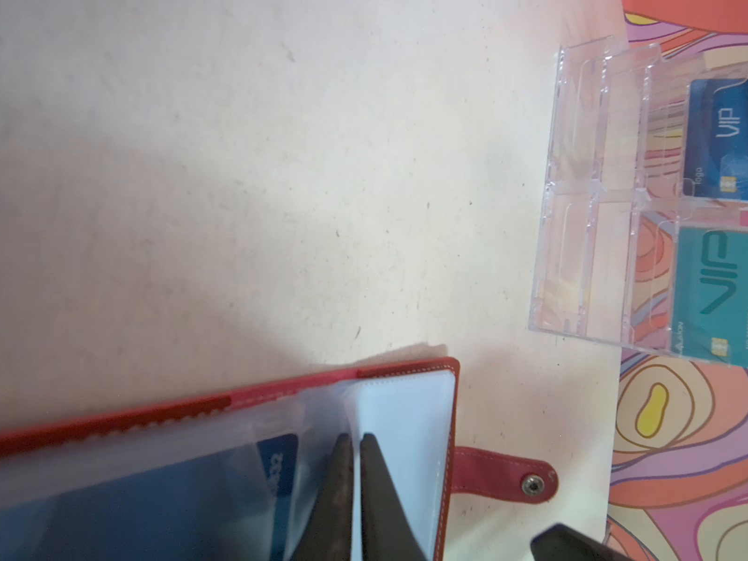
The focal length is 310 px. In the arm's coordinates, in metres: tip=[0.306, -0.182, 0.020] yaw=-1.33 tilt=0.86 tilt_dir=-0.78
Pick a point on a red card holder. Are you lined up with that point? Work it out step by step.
Red card holder: pixel (488, 474)
Where the gripper would land if it went straight down: (346, 448)
Offset right in the image: about 0.080 m
Offset up in the image: about -0.041 m
Image right, in the arm's axes = (cos(yaw), sin(yaw)) = (cos(-1.33), sin(-1.33)) = (0.238, -0.971)
Image up, in the arm's axes = (-sin(yaw), cos(yaw)) = (0.971, 0.238)
Move = offset right * image right + offset up * image up = 0.080 * (0.238, -0.971) + (-0.041) * (0.971, 0.238) = (-0.021, -0.087) m
New position = tip + move = (0.306, -0.182) + (-0.021, -0.087) = (0.285, -0.269) m
Distance to move = sqrt((-0.021)^2 + (-0.087)^2) = 0.089 m
Lined up (within 0.02 m)? 0.089 >= 0.02, so no
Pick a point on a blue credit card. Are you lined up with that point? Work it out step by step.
Blue credit card: pixel (725, 275)
Where the gripper would land if it went straight down: (346, 448)
Offset right in the image: about 0.270 m
Offset up in the image: about 0.042 m
Image right, in the arm's axes = (cos(yaw), sin(yaw)) = (cos(-1.33), sin(-1.33)) = (0.238, -0.971)
Image up, in the arm's axes = (-sin(yaw), cos(yaw)) = (0.971, 0.238)
Move = offset right * image right + offset up * image up = 0.270 * (0.238, -0.971) + 0.042 * (0.971, 0.238) = (0.105, -0.252) m
New position = tip + move = (0.306, -0.182) + (0.105, -0.252) = (0.411, -0.434) m
Distance to move = sqrt(0.105^2 + (-0.252)^2) = 0.273 m
Lined up (within 0.02 m)? 0.273 >= 0.02, so no
